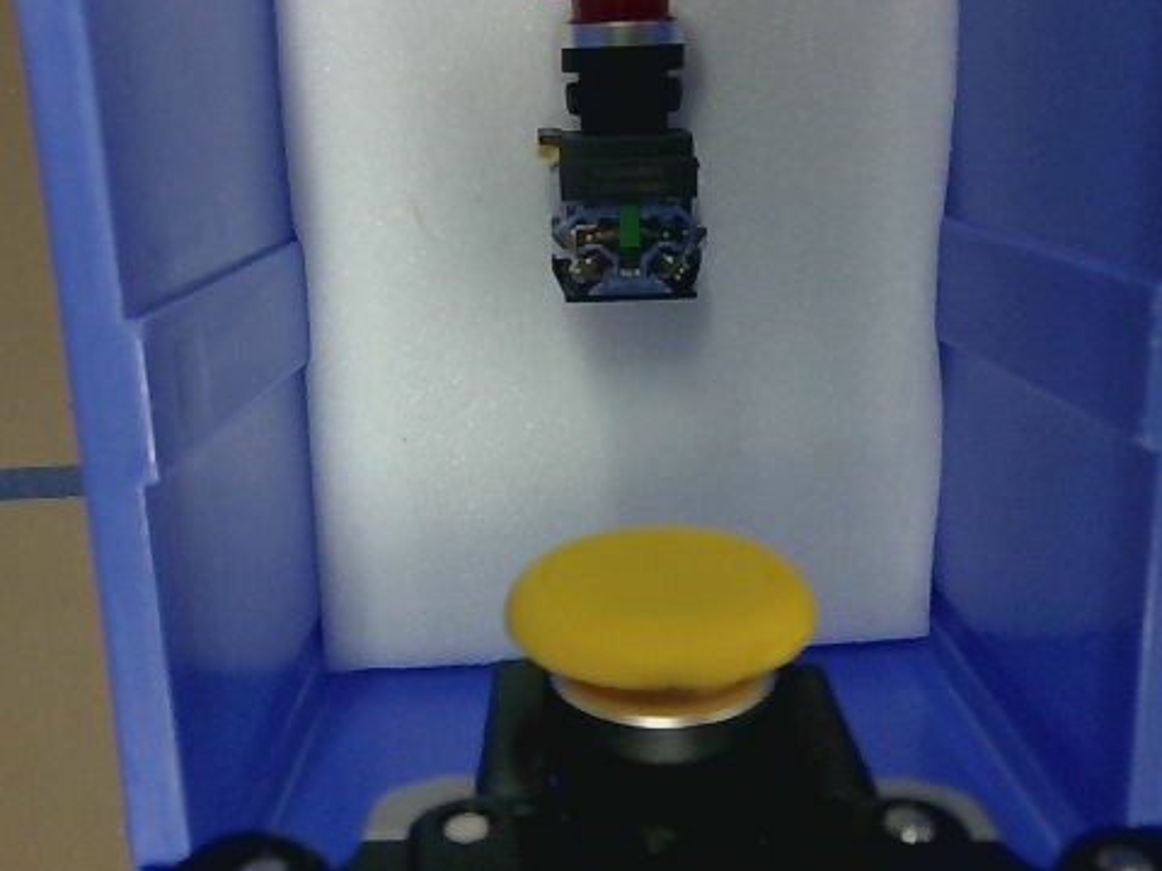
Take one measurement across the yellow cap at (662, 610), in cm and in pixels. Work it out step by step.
True span: about 4.0 cm
Endpoints: (507, 610), (814, 610)
Span in the image = 814 - 507 = 307 px
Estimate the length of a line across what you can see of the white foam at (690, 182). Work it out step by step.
True span: about 16.9 cm
Endpoints: (297, 205), (945, 168)
Span in the image = sqrt((945 - 297)^2 + (205 - 168)^2) = 649 px
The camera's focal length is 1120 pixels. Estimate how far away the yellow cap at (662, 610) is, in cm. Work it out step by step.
Distance = focal length * true span / span in the image = 1120 * 4.0 / 307 = 14.6 cm
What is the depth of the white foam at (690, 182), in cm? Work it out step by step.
Distance = focal length * true span / span in the image = 1120 * 16.9 / 649 = 29.2 cm
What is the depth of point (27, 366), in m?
0.330
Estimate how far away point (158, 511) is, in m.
0.202
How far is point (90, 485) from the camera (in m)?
0.196
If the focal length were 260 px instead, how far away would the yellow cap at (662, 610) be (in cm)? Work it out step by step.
Distance = focal length * true span / span in the image = 260 * 4.0 / 307 = 3.4 cm
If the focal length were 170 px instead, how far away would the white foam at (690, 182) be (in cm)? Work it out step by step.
Distance = focal length * true span / span in the image = 170 * 16.9 / 649 = 4.4 cm
